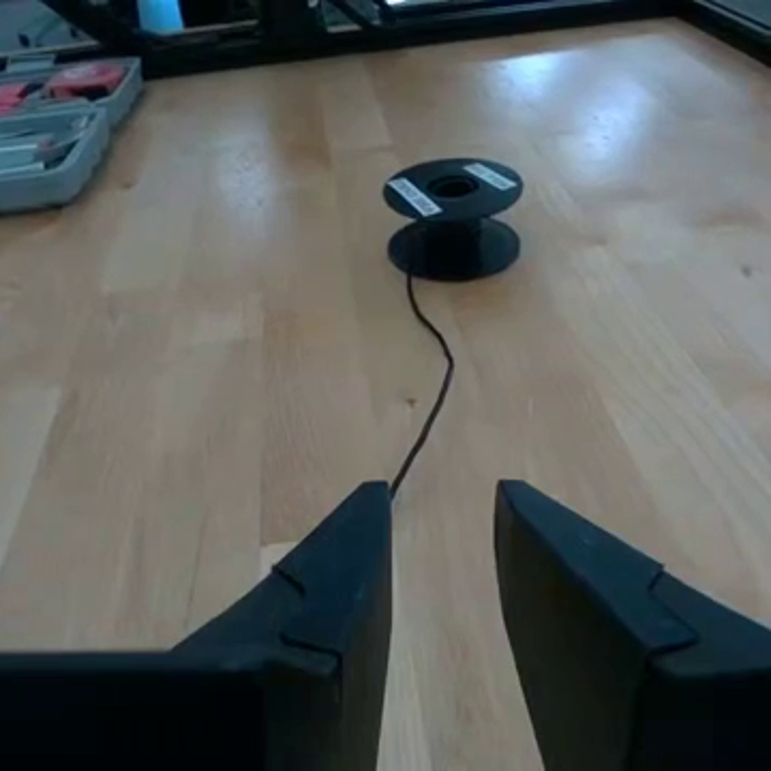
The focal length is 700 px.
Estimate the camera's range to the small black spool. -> Approximately 14.2 inches.
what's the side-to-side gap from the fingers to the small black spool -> I'd say 1.1 inches right.
